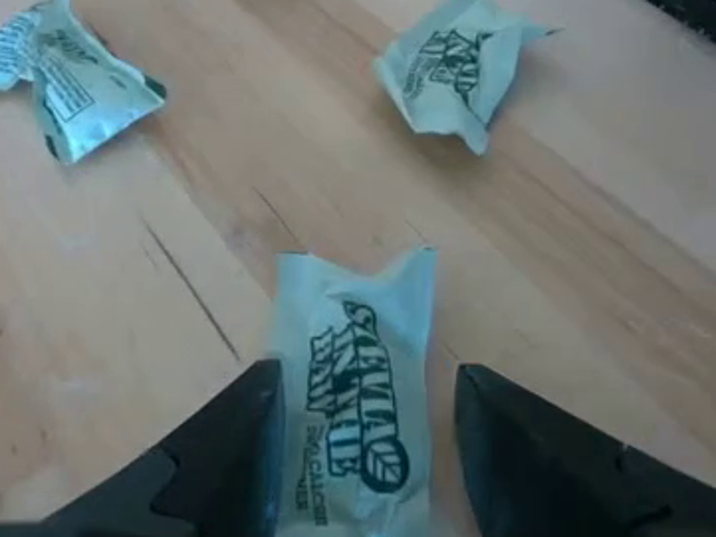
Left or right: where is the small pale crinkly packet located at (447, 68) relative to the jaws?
Right
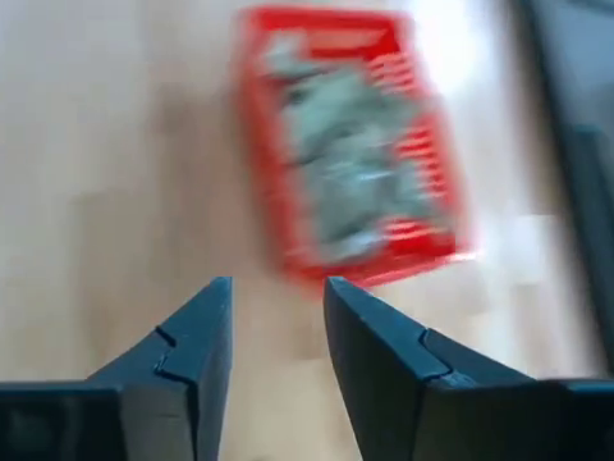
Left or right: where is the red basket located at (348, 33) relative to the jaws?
Right
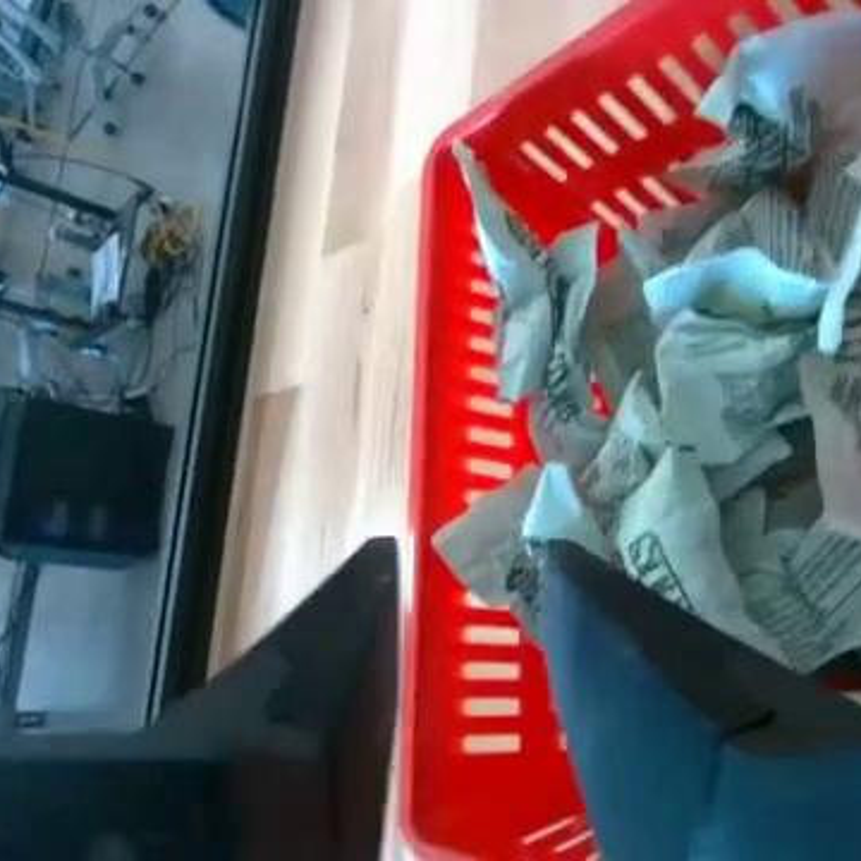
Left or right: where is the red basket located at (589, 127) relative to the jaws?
Right
